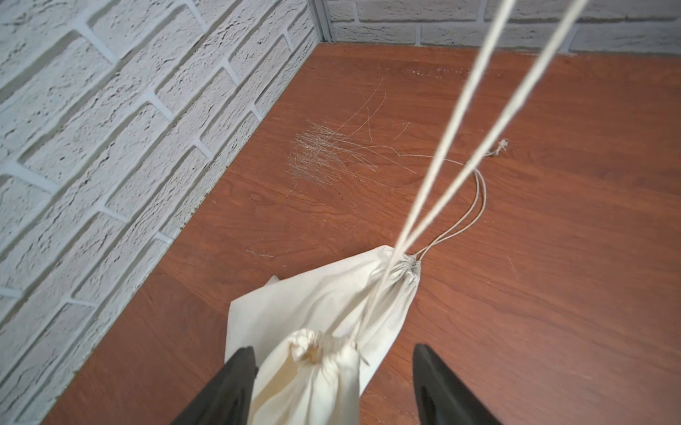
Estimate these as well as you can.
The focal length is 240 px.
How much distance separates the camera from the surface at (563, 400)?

Along the camera's viewing axis, the surface at (563, 400) is 22.4 centimetres out.

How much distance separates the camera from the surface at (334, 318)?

Along the camera's viewing axis, the surface at (334, 318) is 25.0 centimetres out.

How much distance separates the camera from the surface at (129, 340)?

Along the camera's viewing axis, the surface at (129, 340) is 38.0 centimetres out.

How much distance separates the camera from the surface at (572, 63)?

Along the camera's viewing axis, the surface at (572, 63) is 37.5 centimetres out.

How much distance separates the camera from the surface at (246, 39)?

Along the camera's viewing axis, the surface at (246, 39) is 45.8 centimetres out.

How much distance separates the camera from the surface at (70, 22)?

Along the camera's viewing axis, the surface at (70, 22) is 28.4 centimetres out.

